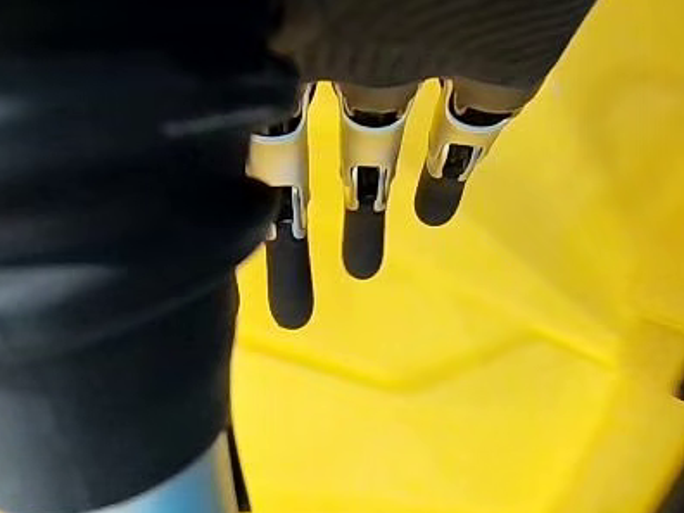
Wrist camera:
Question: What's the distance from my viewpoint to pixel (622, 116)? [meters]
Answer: 0.250 m

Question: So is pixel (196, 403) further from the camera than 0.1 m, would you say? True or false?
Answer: false

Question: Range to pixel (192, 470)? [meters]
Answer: 0.063 m

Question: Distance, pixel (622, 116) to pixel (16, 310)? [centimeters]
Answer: 26.8 cm

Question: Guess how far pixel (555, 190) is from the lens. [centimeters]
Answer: 24.8 cm

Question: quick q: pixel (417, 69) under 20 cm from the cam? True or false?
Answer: true

